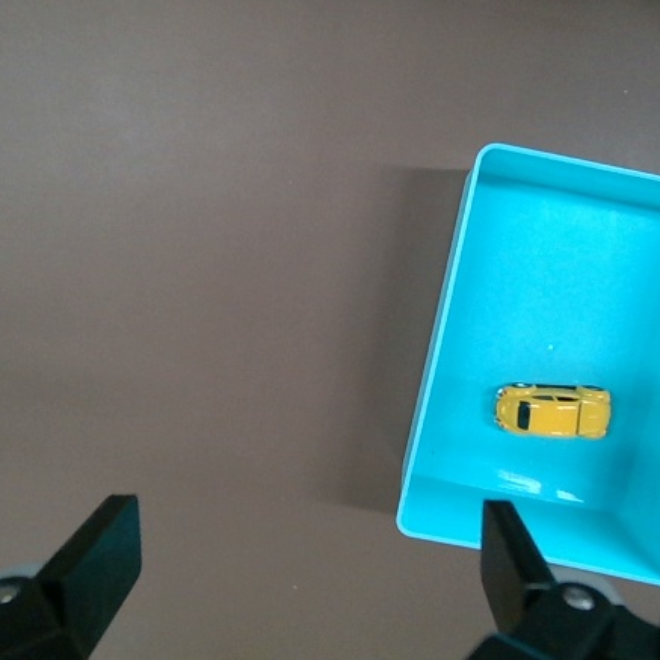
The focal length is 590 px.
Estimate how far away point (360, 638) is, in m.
0.598
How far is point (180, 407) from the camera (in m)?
0.573
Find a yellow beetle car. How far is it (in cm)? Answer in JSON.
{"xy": [529, 410], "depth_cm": 52.5}
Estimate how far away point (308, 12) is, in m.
0.523
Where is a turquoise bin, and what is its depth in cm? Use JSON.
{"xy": [613, 278], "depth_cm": 54.3}
